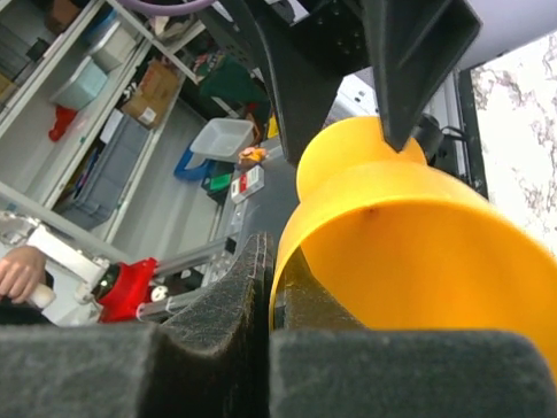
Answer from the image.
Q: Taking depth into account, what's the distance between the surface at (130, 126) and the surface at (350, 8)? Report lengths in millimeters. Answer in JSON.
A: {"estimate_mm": 2330}
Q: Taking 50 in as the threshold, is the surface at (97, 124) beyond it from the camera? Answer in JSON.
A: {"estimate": true}
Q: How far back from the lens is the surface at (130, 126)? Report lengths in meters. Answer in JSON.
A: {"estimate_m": 2.402}
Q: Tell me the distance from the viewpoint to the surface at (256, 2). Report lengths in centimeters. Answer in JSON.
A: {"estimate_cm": 25.8}
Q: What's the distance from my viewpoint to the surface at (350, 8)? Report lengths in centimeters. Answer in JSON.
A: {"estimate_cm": 24.9}
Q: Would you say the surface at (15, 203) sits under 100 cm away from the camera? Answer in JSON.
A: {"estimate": false}
